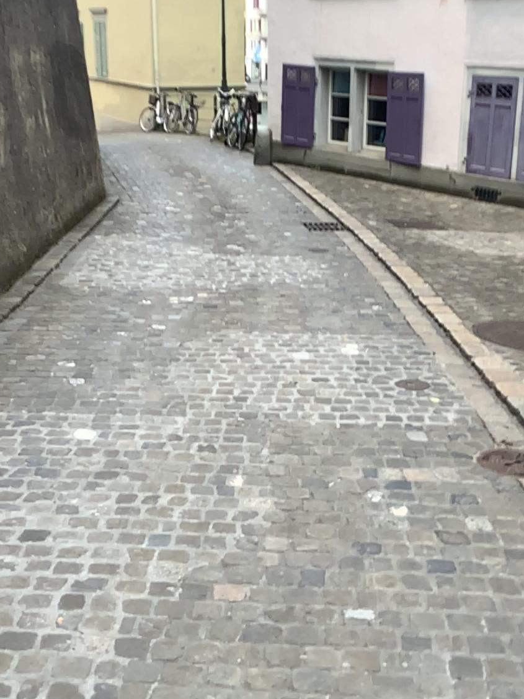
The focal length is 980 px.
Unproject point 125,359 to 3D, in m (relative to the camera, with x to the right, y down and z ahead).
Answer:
(-0.69, 0.05, 4.94)

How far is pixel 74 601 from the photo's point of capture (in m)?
2.84

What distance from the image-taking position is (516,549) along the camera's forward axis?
3.25 m

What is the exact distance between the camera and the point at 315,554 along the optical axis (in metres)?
3.18

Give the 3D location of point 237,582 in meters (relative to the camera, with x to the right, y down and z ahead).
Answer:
(-0.08, 0.71, 2.99)

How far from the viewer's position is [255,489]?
11.9 feet

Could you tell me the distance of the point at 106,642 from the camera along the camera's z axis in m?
2.65

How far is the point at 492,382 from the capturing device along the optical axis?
4.88 meters

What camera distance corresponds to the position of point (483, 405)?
459cm

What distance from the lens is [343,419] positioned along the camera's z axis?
172 inches

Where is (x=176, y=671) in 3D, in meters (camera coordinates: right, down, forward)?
(-0.22, 0.83, 2.55)

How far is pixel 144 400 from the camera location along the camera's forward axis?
4430 millimetres
